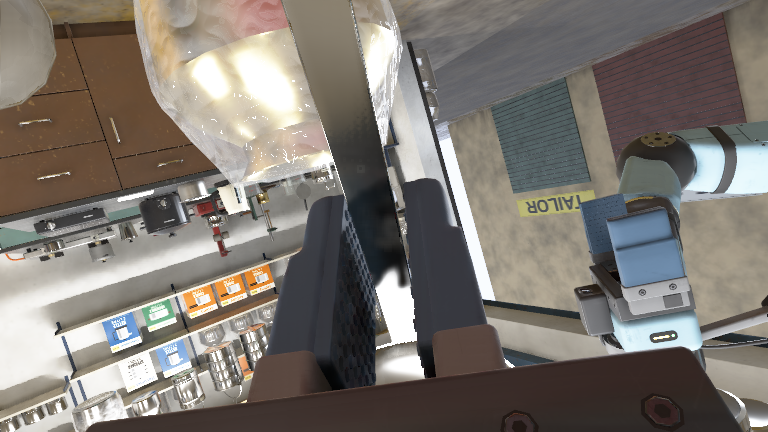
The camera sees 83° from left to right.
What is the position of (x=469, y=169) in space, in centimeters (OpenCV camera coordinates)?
(266.9, -145.2, 1351.3)

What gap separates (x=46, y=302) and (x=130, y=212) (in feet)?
3.94

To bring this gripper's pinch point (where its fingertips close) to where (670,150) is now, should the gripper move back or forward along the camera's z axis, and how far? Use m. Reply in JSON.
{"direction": "forward", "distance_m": 0.478}

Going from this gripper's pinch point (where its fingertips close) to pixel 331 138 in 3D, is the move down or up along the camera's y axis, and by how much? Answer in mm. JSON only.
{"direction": "up", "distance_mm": 24}

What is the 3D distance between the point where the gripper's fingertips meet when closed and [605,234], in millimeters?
356

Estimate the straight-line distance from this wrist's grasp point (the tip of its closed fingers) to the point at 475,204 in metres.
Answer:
13.92

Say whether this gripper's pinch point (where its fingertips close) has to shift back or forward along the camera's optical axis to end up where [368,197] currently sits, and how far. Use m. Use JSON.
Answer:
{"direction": "back", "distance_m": 0.023}

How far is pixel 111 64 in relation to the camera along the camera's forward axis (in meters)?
2.08

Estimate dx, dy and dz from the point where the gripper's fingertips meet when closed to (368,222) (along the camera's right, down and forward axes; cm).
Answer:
(-0.5, -0.5, -1.9)

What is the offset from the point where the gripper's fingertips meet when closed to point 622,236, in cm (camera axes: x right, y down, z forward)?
(17.2, 0.9, 18.4)

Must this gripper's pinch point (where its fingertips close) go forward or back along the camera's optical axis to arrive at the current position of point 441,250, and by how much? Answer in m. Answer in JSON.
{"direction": "back", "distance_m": 0.037}

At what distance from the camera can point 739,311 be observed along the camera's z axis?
835.3cm

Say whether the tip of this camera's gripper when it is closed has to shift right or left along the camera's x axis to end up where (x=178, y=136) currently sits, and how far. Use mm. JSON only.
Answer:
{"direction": "left", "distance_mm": 1048}

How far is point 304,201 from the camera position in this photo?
188.77 inches

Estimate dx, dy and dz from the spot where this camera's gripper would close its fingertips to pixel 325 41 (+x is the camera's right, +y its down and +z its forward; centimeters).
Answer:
(-1.3, -4.2, -4.2)

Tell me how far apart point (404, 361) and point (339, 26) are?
0.13 meters

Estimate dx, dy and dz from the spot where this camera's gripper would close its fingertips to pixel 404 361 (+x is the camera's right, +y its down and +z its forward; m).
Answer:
(0.007, 0.050, 0.037)

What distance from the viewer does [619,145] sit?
9.33 metres

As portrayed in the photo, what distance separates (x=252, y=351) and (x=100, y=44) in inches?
88.44

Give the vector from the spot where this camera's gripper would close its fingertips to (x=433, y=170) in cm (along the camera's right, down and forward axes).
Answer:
(43.5, -40.7, 368.5)
